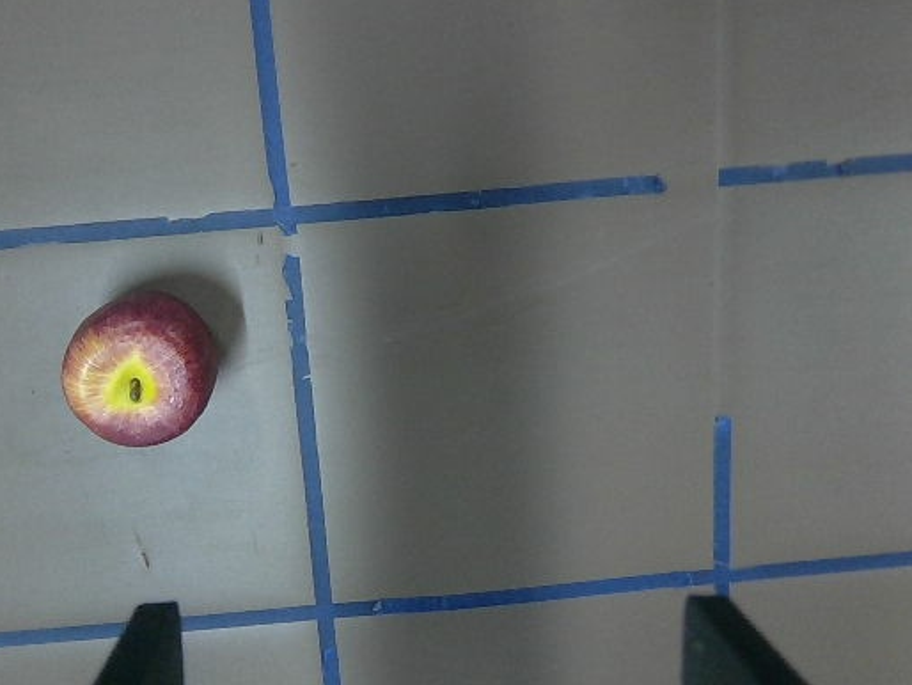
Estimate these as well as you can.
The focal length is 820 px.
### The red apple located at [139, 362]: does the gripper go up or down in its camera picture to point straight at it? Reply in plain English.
To line up on the red apple located at [139, 362], the camera view shows the gripper should go up.

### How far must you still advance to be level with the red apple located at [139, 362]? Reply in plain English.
The forward offset of the red apple located at [139, 362] from the gripper's fingertips along the approach axis is 236 mm.

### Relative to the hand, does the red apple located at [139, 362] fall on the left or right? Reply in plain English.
With respect to the fingers, the red apple located at [139, 362] is located on the left.

